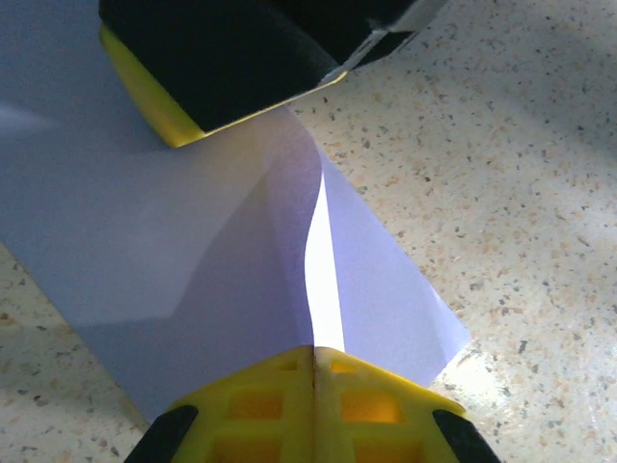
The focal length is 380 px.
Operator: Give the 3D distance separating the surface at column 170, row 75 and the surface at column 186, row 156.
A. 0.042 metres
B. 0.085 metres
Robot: A
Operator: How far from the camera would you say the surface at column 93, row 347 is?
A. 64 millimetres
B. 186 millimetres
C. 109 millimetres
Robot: C
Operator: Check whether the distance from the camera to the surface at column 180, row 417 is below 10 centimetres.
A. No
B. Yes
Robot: B
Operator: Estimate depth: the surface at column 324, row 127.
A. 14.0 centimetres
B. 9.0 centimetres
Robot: A
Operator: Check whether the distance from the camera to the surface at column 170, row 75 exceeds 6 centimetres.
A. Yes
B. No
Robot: A
